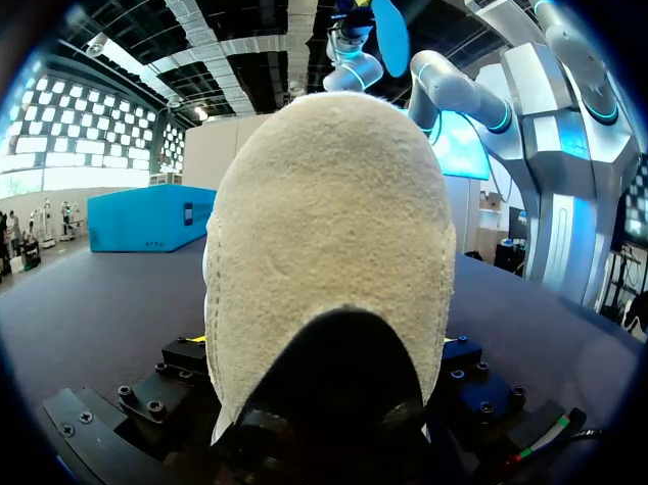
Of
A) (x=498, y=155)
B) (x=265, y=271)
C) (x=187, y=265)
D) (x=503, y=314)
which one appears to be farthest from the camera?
(x=498, y=155)

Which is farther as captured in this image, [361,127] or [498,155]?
[498,155]

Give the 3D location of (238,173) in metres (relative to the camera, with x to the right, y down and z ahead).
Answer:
(-0.029, -0.023, 0.066)

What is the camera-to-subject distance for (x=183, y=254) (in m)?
0.359

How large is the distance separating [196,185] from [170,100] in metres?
4.357

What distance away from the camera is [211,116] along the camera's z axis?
5261mm

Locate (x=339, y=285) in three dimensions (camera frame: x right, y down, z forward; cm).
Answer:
(0.4, 1.2, 5.8)

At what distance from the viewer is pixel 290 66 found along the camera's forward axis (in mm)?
3857

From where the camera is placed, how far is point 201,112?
15.992ft

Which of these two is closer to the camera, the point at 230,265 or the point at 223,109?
the point at 230,265

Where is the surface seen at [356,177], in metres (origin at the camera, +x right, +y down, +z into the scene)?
(0.010, -0.019, 0.062)

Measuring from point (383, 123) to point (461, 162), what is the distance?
1960mm

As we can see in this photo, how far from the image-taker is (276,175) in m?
0.063

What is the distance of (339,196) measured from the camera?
61mm

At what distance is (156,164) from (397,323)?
6.811 metres

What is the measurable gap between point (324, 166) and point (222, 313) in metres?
0.055

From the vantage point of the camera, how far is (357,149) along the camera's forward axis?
62mm

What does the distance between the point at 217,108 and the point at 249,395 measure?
23.649ft

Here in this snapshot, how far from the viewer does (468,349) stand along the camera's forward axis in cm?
8.8

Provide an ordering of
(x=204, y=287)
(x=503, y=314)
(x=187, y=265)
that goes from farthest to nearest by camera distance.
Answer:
(x=187, y=265) > (x=204, y=287) > (x=503, y=314)

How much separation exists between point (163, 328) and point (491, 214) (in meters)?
3.335

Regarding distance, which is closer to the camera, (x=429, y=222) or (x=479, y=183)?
(x=429, y=222)

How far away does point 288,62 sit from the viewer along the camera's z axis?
369.2 cm
